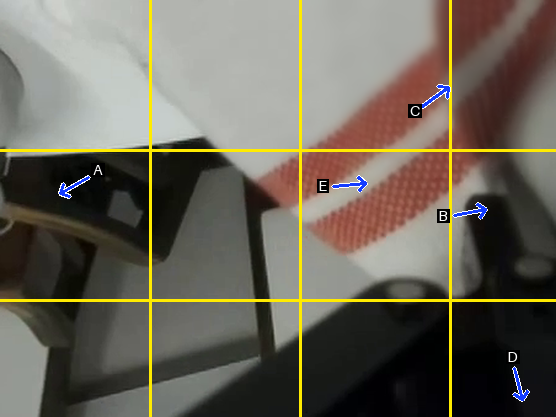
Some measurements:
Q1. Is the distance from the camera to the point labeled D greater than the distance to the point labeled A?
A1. no

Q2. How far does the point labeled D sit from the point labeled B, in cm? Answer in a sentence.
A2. I get 6.1cm.

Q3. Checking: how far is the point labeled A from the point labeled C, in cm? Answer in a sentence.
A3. The distance is about 80.3cm.

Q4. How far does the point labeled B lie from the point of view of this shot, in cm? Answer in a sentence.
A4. The point labeled B sits about 15.1cm away.

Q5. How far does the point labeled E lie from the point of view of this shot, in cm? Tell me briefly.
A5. Somewhere near 16.8cm.

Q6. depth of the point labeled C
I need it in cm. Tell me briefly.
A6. Roughly 15.0cm from the viewpoint.

